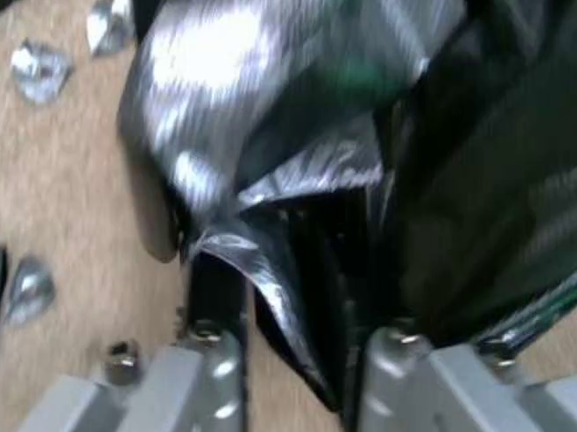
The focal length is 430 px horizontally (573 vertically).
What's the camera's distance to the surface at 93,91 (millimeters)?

It's about 391 mm away.

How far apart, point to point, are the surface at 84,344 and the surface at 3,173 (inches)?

Looks like 6.1 in.

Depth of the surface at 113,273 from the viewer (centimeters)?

It's 33.6 cm away.

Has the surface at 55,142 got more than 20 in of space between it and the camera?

No.

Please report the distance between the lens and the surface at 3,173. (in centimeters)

The surface at 3,173 sits about 36.9 cm away.

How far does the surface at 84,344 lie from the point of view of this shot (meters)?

0.319 m.

